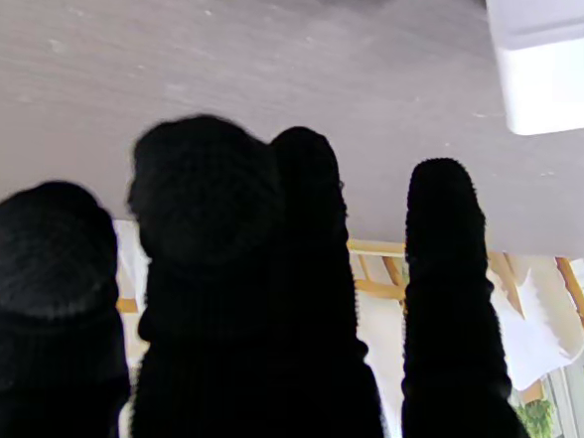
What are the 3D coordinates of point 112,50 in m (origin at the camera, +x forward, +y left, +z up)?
(0.158, 0.054, 0.051)

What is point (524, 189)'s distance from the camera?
1.153ft

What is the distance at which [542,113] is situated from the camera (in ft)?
0.393

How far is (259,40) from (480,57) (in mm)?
72

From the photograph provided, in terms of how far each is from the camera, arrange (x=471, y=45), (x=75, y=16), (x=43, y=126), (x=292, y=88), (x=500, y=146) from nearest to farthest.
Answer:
(x=75, y=16) → (x=471, y=45) → (x=292, y=88) → (x=43, y=126) → (x=500, y=146)

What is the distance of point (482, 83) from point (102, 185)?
0.708ft

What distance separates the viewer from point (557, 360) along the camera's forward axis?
2.730 feet

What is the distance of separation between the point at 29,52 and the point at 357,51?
0.327 feet

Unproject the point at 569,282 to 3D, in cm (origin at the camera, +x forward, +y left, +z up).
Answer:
(91.2, -45.4, -10.1)

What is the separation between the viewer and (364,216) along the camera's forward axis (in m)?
0.417

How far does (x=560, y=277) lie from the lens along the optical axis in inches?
35.38

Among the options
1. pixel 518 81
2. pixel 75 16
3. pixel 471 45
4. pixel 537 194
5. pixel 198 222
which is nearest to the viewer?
pixel 198 222

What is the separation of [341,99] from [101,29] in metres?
0.090

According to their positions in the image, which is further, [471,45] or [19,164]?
[19,164]

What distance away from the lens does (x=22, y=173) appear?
28.5 cm

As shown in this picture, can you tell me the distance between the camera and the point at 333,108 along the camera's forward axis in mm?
209

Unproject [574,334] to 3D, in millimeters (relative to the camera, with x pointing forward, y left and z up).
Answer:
(878, -441, -177)

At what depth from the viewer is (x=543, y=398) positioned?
0.791 metres

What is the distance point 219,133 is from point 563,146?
24.9cm

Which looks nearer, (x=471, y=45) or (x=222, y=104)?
(x=471, y=45)

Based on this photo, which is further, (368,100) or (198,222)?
(368,100)

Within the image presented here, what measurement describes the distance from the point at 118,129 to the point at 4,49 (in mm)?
71

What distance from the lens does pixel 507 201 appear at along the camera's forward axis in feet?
1.258
